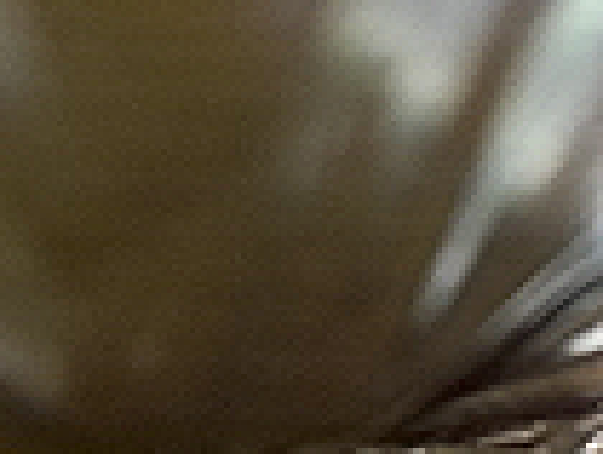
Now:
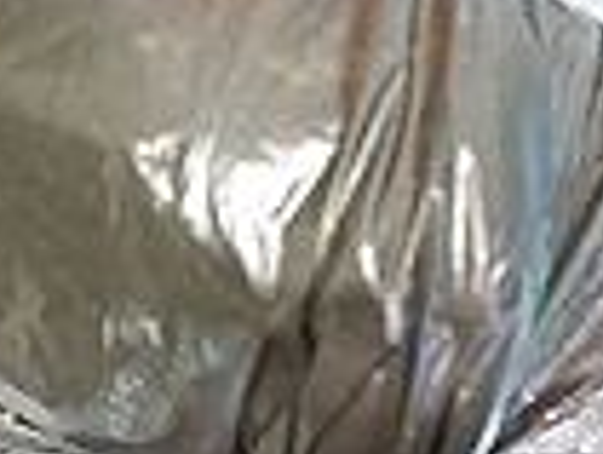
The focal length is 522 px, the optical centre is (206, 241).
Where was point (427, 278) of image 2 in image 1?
out of view
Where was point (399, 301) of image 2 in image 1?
out of view
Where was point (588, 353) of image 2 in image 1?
out of view
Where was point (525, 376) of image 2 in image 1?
out of view
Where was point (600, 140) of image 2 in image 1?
out of view
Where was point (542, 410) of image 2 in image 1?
out of view
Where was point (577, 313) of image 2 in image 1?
out of view
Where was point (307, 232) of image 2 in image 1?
out of view
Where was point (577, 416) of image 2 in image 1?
out of view
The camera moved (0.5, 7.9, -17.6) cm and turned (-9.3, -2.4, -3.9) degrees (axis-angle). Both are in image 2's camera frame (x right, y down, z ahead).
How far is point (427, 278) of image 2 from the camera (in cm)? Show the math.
Same point in image 1: out of view, so can't triangulate
Depth by eye ≈ 11.7 cm
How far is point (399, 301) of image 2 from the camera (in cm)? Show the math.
Same point in image 1: out of view, so can't triangulate
Depth by eye ≈ 11.7 cm
